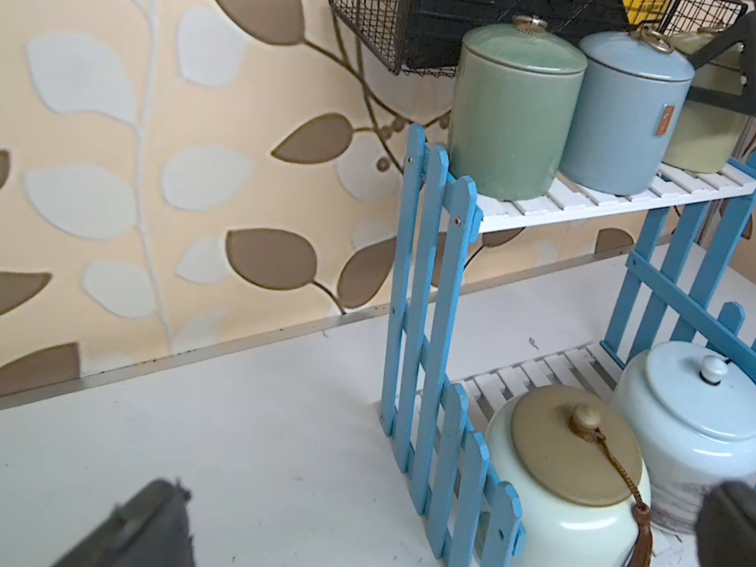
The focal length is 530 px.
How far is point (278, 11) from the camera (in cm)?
47.5
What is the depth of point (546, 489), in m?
0.36
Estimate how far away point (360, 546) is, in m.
0.42
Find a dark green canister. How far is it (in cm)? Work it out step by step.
Pixel: (522, 70)
Edges: (454, 92), (570, 122)
Size in pixels = √((570 - 454)² + (122 - 92)²) = 120 px
Real size ≈ 7.5 cm
Distance = focal length · real size / size in pixels = 530 · 7.5 / 120 = 33.1 cm
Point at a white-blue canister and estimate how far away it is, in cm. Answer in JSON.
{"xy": [639, 76], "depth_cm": 34.1}
